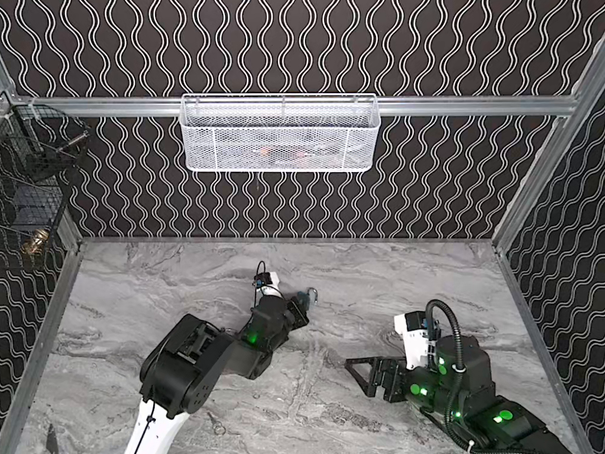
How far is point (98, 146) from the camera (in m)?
1.049
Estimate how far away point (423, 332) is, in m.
0.705
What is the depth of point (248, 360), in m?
0.809
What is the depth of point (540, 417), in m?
0.918
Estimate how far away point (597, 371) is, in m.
0.899
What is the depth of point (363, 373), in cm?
97.6
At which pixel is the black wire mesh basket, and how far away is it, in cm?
(6, 211), 95.6 cm
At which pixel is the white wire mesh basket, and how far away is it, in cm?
(246, 136), 61.6 cm
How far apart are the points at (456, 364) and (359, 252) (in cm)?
64.4
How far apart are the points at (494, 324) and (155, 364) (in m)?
0.810
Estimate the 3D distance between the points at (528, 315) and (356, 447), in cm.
60.8
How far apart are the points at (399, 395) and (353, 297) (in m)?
0.443
